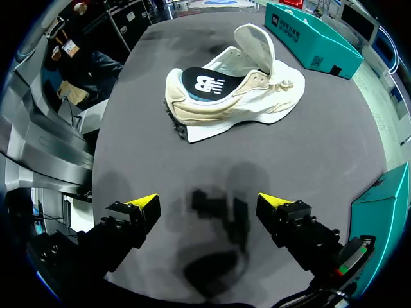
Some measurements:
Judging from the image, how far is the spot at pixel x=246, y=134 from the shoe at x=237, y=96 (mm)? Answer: Approx. 92 millimeters
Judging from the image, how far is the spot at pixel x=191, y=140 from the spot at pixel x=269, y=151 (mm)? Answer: Approx. 139 millimeters
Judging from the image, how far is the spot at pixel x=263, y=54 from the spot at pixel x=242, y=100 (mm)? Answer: Approx. 90 millimeters
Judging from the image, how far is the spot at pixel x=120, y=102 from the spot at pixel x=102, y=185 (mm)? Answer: Approx. 228 millimeters
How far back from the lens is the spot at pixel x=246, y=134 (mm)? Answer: Approx. 239 millimeters
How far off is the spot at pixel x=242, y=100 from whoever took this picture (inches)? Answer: Approx. 6.7 inches
